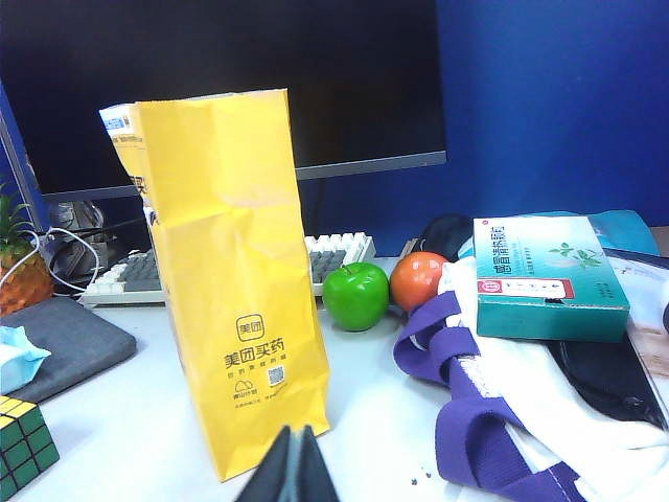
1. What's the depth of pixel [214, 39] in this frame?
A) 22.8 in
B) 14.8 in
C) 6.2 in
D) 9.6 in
A)
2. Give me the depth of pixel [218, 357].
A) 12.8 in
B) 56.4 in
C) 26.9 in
A)
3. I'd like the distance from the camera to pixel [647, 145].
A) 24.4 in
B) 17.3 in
A)
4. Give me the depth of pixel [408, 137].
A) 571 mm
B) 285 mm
A)
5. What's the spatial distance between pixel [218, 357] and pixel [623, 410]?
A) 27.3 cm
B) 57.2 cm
A)
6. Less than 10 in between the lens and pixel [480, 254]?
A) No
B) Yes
A)
